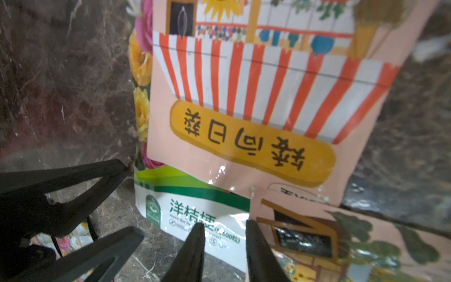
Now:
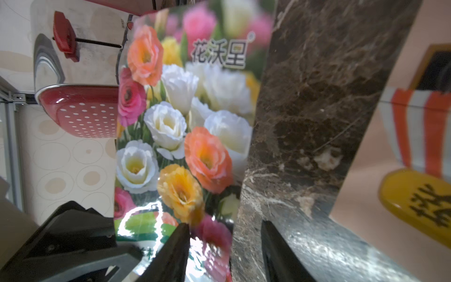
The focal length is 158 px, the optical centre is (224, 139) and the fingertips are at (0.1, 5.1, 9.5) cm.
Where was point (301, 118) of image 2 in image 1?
[119, 91]
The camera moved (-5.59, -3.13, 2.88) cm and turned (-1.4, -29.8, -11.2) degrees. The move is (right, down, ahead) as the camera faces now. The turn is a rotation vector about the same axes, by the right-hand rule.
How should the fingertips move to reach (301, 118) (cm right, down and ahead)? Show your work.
Match in image 1: (119, 91)
Lens distortion: small
Without the rotation = (119, 91) rotated by (1.4, 29.8, 11.2) degrees = (222, 85)
Disparity in x = 222 - 301 = -79 px
Pixels from centre = 222 - 224 = -2 px
Depth = (focal length * move right - pixels from centre * move ahead) / disparity = (158 * (-5.59) - (-2) * 2.88) / (-79) = (-883.22 - (-5.76)) / (-79) = -877.46 / (-79) = 11.1 cm
Right of the camera = (x - centre x) * depth / focal length = (301 - 224) * 11.1 / 158 = 5.4 cm
Down from the camera = (y - centre y) * depth / focal length = (118 - 139) * 11.1 / 158 = -1.5 cm
From the fingertips = (right, down, depth) - fingertips = (5.4, -1.5, 11.1) - (0.1, 5.1, 9.5) = (5.3, -6.6, 1.6) cm
Between the fingers? no
